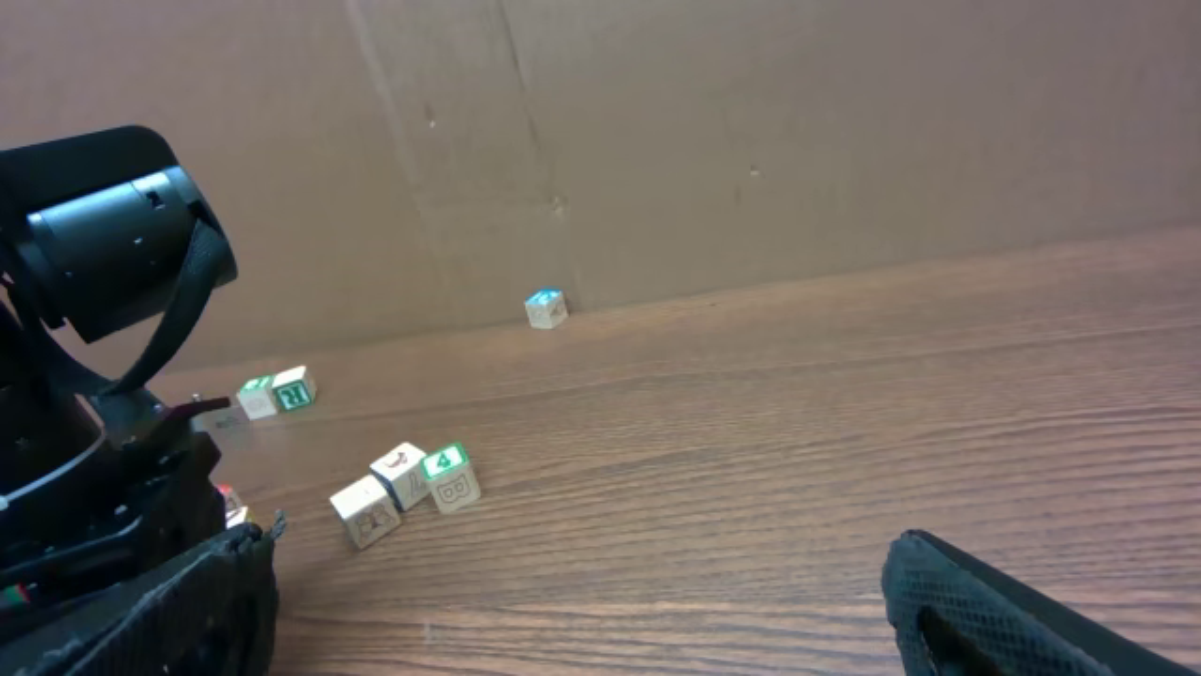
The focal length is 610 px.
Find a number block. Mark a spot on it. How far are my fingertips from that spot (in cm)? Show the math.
Where the fingertips would meet: at (593, 559), depth ~ 9.5 cm
Number block: at (447, 470), depth ~ 39.5 cm
Forward = object depth - fingertip depth = 39.5 - 9.5 = 30.0 cm
Right of the fingertips ~ -9.6 cm
Down from the fingertips ~ 5.3 cm
Distance = sqrt(forward**2 + right**2 + down**2) = sqrt(30.0**2 + (-9.6)**2 + 5.3**2) = 31.9 cm
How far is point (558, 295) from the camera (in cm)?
62.7
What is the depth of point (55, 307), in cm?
20.8
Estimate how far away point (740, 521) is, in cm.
33.7
